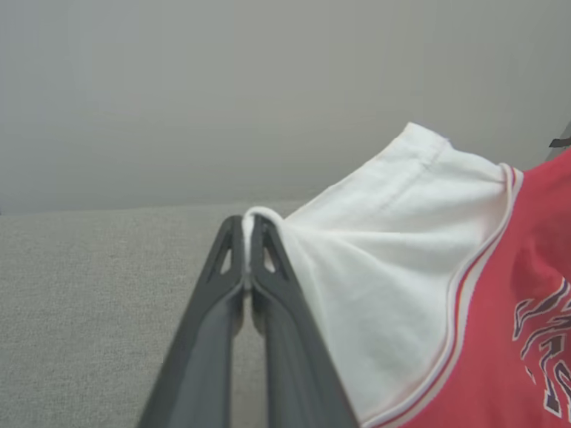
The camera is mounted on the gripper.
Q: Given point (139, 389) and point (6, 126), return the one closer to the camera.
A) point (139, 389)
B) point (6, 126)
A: A
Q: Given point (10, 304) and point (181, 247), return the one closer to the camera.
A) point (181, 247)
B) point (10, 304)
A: B
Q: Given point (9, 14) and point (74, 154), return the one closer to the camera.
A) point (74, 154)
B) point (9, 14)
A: B
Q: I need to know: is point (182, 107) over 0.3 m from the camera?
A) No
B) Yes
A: B
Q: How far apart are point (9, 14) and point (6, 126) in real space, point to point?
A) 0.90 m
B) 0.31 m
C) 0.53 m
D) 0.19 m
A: D
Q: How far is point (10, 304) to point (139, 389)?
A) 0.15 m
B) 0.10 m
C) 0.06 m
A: A
